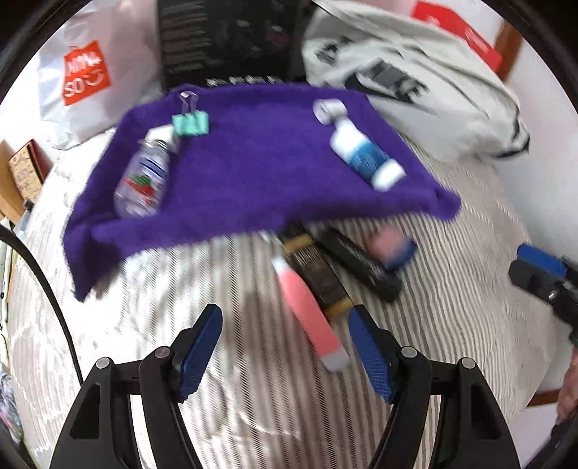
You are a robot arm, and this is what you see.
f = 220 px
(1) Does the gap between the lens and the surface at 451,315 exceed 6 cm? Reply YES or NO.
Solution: YES
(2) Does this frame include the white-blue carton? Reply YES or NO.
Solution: NO
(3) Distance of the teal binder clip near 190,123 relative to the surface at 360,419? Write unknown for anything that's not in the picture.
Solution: ~32.7 cm
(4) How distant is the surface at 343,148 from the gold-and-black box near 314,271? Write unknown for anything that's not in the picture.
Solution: ~13.1 cm
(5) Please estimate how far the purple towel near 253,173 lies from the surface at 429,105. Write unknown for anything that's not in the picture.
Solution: ~26.0 cm
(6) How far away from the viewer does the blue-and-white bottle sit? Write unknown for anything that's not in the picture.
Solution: ~18.6 cm
